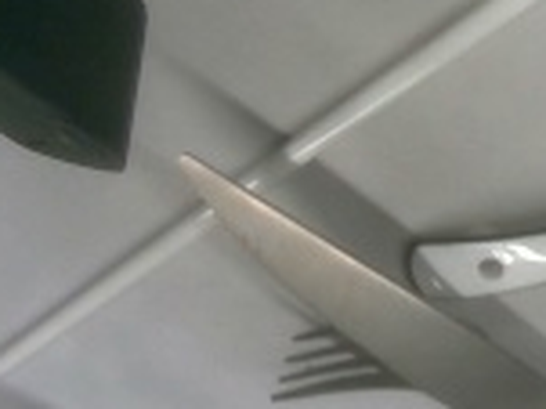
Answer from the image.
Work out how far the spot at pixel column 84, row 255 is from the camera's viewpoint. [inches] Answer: 7.9 in
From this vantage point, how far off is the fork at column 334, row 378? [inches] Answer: 8.3 in
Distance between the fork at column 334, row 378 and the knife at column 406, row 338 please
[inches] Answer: 1.3 in
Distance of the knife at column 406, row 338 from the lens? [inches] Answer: 7.3 in
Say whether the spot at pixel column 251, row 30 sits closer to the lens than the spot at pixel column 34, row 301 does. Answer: Yes
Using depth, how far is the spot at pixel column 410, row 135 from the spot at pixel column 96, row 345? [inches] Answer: 3.7 in
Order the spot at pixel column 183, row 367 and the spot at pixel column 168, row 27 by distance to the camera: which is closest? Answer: The spot at pixel column 168, row 27
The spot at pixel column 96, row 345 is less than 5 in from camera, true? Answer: No
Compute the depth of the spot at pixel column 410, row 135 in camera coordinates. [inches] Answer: 7.3 in
